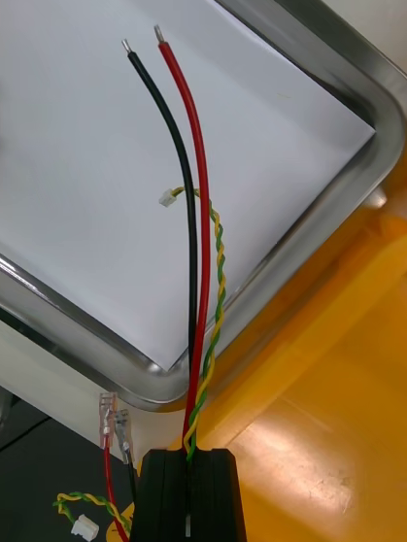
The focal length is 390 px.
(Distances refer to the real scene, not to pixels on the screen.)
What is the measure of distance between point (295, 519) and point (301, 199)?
0.277m

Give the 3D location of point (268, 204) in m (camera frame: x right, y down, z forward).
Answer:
(0.040, -0.041, 0.241)

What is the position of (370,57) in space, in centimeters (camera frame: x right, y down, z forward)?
(7.9, -10.1, 18.3)

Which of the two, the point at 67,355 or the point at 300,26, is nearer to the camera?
the point at 300,26

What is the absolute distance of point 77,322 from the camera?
0.276 m

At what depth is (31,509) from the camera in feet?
2.955

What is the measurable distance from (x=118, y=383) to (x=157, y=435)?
8.2 centimetres

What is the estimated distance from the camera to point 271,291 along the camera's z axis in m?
0.236

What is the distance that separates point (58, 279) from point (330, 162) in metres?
0.199

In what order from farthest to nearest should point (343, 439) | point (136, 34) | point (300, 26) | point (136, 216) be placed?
point (343, 439) → point (136, 216) → point (136, 34) → point (300, 26)

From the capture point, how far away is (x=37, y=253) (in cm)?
27.0

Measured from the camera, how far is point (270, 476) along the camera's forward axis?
1.043ft

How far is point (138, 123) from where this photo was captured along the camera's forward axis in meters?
0.232

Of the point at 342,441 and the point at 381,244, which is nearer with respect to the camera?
the point at 381,244

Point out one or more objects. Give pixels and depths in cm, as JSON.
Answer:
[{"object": "metal tray", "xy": [356, 56], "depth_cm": 18.4}]

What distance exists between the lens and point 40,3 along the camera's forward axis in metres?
0.214

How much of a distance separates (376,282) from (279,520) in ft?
0.856

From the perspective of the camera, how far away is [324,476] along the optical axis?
0.312m
